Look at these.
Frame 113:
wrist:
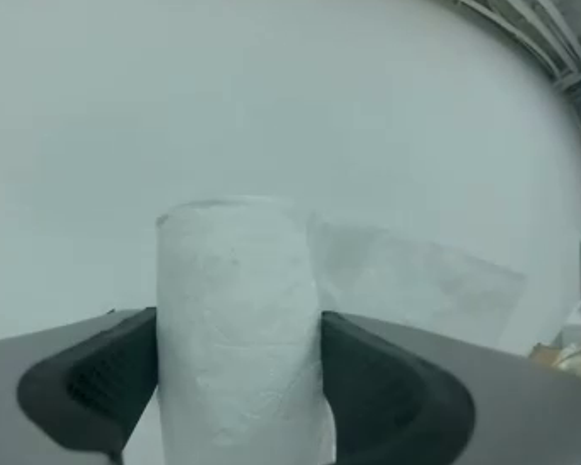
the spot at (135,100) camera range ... 439 mm
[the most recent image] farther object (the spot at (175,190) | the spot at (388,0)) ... the spot at (388,0)
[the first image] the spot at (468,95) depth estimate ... 920 mm
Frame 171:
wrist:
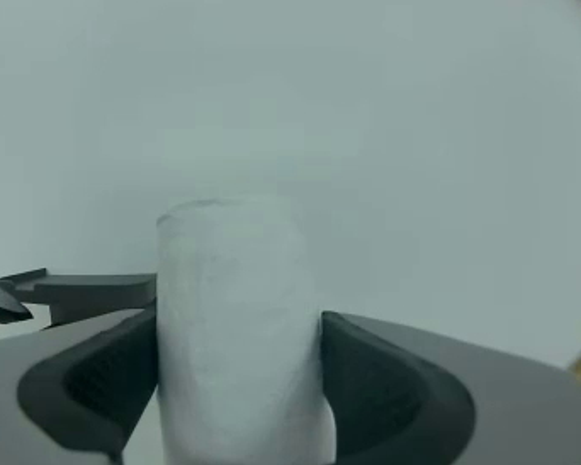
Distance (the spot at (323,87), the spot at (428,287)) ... 327 mm
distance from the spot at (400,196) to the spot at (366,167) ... 65 mm
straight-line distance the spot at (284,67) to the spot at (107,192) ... 293 mm
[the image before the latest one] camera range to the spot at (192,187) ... 468 mm
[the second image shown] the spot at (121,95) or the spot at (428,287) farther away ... the spot at (428,287)
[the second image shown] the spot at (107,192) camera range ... 264 mm
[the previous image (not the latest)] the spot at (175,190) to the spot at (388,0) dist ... 1244 mm
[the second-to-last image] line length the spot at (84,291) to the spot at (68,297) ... 33 mm
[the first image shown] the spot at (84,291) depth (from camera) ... 372 mm
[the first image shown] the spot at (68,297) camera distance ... 359 mm
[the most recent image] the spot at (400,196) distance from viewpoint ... 354 mm
